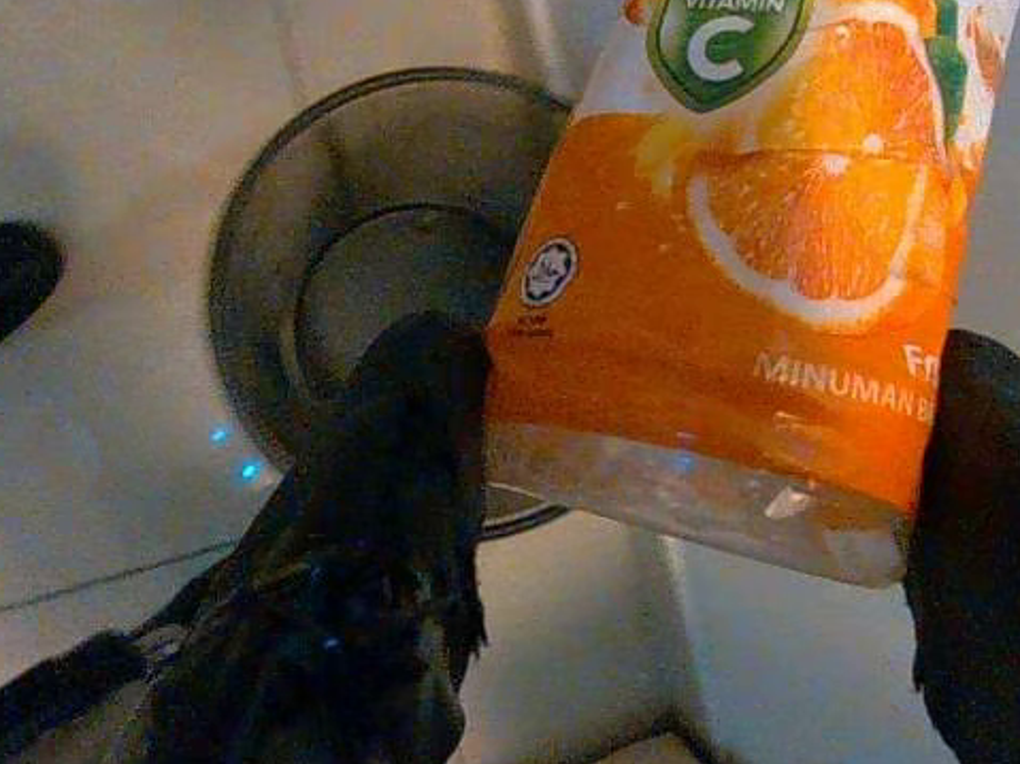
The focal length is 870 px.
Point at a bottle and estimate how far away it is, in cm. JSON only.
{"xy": [718, 326], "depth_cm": 8.1}
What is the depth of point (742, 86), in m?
0.089
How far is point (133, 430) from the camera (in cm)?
63.2
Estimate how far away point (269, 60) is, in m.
0.685
